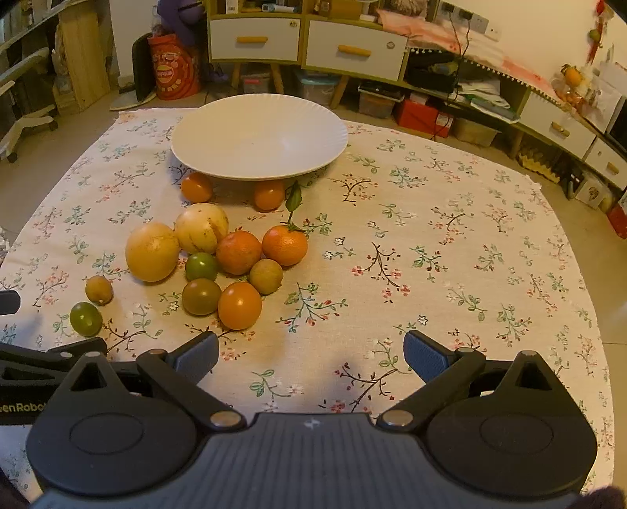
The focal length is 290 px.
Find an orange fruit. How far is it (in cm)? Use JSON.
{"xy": [284, 246], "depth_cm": 23.4}
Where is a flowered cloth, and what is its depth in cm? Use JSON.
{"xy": [425, 235], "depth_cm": 28.4}
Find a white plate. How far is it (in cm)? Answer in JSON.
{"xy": [251, 136], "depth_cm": 35.5}
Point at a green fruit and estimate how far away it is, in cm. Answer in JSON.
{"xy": [86, 318], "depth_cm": 18.0}
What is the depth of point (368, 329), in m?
0.219
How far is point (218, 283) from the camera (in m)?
0.236
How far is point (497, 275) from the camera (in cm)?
26.1
